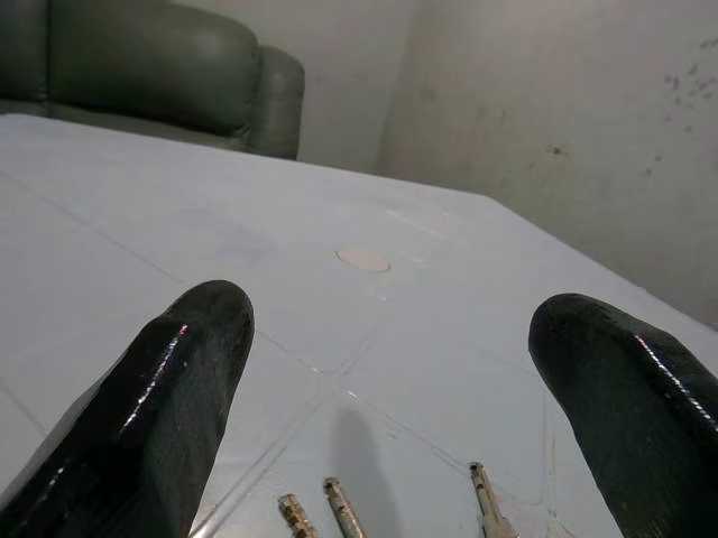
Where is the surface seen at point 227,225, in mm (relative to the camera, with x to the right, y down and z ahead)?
(-128, -38, 425)

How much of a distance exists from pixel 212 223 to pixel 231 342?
35.2 centimetres

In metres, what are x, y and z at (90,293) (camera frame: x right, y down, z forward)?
(-0.160, 0.016, 0.265)

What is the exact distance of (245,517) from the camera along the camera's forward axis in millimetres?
160

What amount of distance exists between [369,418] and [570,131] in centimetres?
85.5

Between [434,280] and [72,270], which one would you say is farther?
[434,280]

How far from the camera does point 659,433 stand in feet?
0.214

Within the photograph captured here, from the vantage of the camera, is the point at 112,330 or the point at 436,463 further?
the point at 112,330

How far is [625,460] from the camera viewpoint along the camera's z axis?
2.83 inches

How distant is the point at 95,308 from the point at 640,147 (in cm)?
85.9

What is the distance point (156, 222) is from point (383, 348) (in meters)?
0.232

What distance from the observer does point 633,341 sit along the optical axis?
7.4 centimetres

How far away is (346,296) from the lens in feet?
1.138

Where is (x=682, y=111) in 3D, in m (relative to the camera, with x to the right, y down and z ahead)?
(0.520, -0.252, 0.738)

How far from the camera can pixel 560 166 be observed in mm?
908

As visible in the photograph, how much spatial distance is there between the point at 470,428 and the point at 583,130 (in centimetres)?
81.1

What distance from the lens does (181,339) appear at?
0.235ft

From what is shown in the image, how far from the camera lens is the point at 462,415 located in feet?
0.807

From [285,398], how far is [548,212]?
0.832m

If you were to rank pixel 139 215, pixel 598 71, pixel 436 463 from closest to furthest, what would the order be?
pixel 436 463 < pixel 139 215 < pixel 598 71

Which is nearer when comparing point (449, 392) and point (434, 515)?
point (434, 515)

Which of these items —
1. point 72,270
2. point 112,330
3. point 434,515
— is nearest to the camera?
point 434,515

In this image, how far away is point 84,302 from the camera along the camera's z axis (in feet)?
0.836
